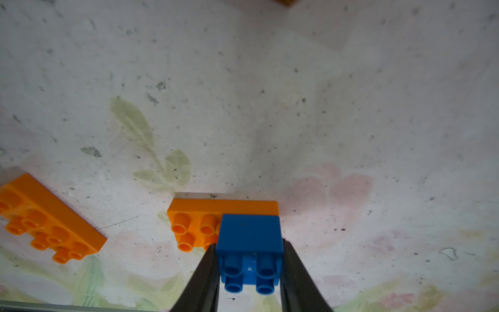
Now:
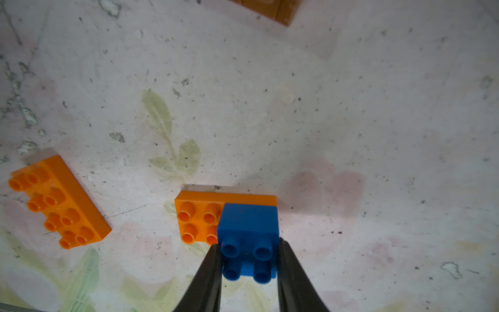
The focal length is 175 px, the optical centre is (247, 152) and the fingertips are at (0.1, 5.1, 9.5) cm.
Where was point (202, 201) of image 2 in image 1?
[197, 212]
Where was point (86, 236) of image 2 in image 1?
[79, 251]
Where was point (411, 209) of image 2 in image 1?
[418, 206]
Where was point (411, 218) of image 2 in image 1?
[416, 213]
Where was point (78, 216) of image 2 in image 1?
[66, 233]
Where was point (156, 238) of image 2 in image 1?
[155, 243]
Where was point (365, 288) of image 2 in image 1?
[363, 272]
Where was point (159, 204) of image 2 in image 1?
[152, 214]
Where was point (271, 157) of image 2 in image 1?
[271, 164]
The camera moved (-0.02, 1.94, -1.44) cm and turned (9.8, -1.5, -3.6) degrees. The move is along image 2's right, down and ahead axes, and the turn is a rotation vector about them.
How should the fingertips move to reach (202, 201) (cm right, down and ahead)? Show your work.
Same point in image 1: (197, 212)
Lens distortion: small
Without the rotation = (197, 212) rotated by (-9.8, 1.5, 3.6) degrees = (193, 244)
Parallax in y = 244 - 201 = 43 px
Pixels from centre = 244 - 152 = 92 px
Depth = (focal length × move down - pixels from centre × move ahead) / parallax = (175 × 1.94 - 92 × (-1.44)) / 43 = (339.5 - (-132.48)) / 43 = 471.98 / 43 = 11.0 cm
Right of the camera ≈ -2.8 cm
Down from the camera ≈ 2.9 cm
Offset = (right, down, depth) - fingertips = (-2.8, 2.9, 11.0) - (0.1, 5.1, 9.5) = (-2.9, -2.2, 1.5) cm
If I closed now, would that point be between the fingertips? no
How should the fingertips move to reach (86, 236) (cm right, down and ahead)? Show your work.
Same point in image 1: (79, 251)
Lens distortion: small
Without the rotation = (79, 251) rotated by (-9.8, 1.5, 3.6) degrees = (62, 279)
Parallax in y = 279 - 236 = 43 px
Pixels from centre = 279 - 152 = 127 px
Depth = (focal length × move down - pixels from centre × move ahead) / parallax = (175 × 1.94 - 127 × (-1.44)) / 43 = (339.5 - (-182.88)) / 43 = 522.38 / 43 = 12.1 cm
Right of the camera ≈ -11.2 cm
Down from the camera ≈ 5.5 cm
Offset = (right, down, depth) - fingertips = (-11.2, 5.5, 12.1) - (0.1, 5.1, 9.5) = (-11.3, 0.4, 2.6) cm
If I closed now, would that point be between the fingertips? no
